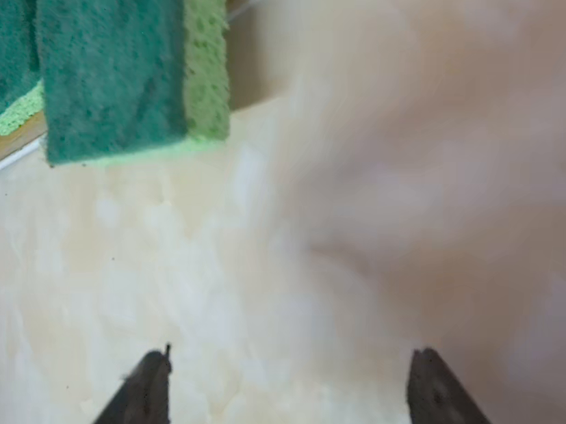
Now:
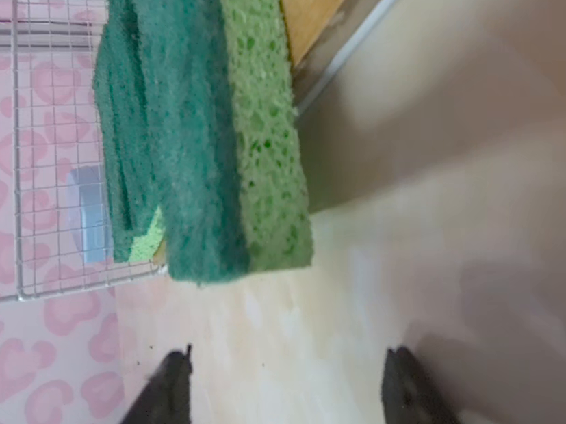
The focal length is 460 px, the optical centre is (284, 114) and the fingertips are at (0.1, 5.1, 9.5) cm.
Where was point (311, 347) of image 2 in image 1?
[180, 232]
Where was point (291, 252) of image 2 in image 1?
[215, 131]
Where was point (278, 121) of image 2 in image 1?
[213, 29]
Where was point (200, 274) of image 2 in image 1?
[128, 142]
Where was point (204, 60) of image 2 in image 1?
out of view
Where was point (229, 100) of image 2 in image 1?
[182, 0]
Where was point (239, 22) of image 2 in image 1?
out of view
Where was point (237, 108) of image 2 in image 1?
[187, 9]
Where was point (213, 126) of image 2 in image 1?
[170, 18]
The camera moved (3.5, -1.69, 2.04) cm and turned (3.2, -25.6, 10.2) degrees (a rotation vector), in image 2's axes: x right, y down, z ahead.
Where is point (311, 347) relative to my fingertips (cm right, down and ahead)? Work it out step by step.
In image 1: (180, 232)
Lens distortion: small
Corrected for the turn = (180, 232) rotated by (-3.2, 25.6, -10.2) degrees = (414, 260)
Disparity in x = 414 − 311 = 103 px
Pixels from centre = 414 − 284 = 130 px
Depth = (focal length × move right − pixels from centre × move ahead) / disparity = (460 × 3.5 − 130 × 2.04) / 103 = (1610 − 265.2) / 103 = 1344.8 / 103 = 13.1 cm
Right of the camera ≈ 0.8 cm
Down from the camera ≈ 6.1 cm
Offset = (right, down, depth) − fingertips = (0.8, 6.1, 13.1) − (0.1, 5.1, 9.5) = (0.7, 1.0, 3.6) cm
Between the fingers? no
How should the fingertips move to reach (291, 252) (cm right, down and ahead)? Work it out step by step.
In image 1: (215, 131)
Lens distortion: small
Corrected for the turn = (215, 131) rotated by (-3.2, 25.6, -10.2) degrees = (431, 152)
Disparity in x = 431 − 291 = 140 px
Pixels from centre = 431 − 284 = 147 px
Depth = (focal length × move right − pixels from centre × move ahead) / disparity = (460 × 3.5 − 147 × 2.04) / 140 = (1610 − 299.88) / 140 = 1310.12 / 140 = 9.4 cm
Right of the camera ≈ 0.2 cm
Down from the camera ≈ 2.6 cm
Offset = (right, down, depth) − fingertips = (0.2, 2.6, 9.4) − (0.1, 5.1, 9.5) = (0.1, -2.5, -0.1) cm
Between the fingers? no
